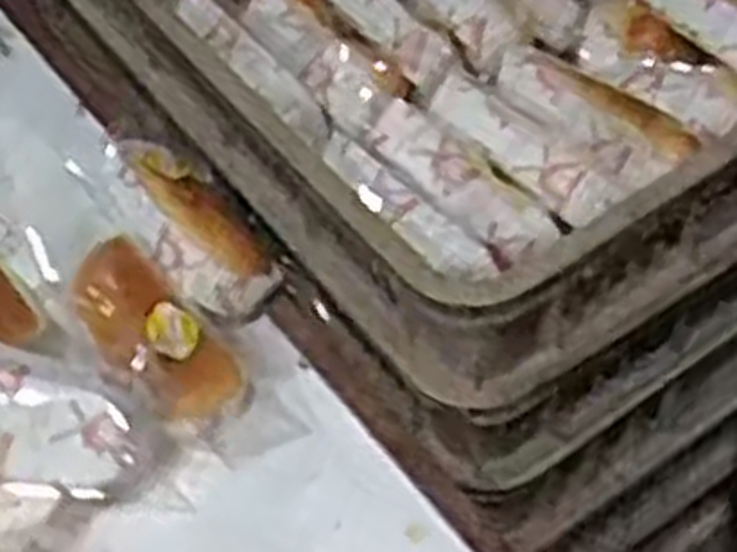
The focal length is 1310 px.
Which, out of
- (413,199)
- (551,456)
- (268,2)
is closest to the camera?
(413,199)

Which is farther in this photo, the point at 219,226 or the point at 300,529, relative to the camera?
the point at 219,226

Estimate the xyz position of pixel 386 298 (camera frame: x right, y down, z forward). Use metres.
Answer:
(0.010, 0.011, 0.689)

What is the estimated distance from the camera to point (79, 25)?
994 mm

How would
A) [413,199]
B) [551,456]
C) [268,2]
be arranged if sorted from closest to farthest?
[413,199] → [551,456] → [268,2]

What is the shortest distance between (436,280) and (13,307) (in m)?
0.280

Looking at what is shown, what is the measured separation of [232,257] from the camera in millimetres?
776

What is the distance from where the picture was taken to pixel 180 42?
0.769 meters

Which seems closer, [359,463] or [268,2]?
[359,463]

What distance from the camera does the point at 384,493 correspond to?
725 millimetres

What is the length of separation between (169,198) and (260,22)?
12.6 cm

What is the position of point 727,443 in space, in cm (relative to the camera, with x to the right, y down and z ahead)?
(24.7, 11.5, 90.4)

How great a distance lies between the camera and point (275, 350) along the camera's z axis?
2.591 ft

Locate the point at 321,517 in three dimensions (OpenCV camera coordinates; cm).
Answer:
(-2.4, 12.9, 72.1)

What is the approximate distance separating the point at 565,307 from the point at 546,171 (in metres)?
0.075

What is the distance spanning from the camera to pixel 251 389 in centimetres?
76.4

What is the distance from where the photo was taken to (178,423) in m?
0.724

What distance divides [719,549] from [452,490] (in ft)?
1.029

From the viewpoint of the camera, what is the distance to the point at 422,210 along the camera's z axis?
66.3 centimetres

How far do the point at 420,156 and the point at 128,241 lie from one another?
207mm

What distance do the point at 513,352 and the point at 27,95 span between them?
1.640ft

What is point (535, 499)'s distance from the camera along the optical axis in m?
0.815
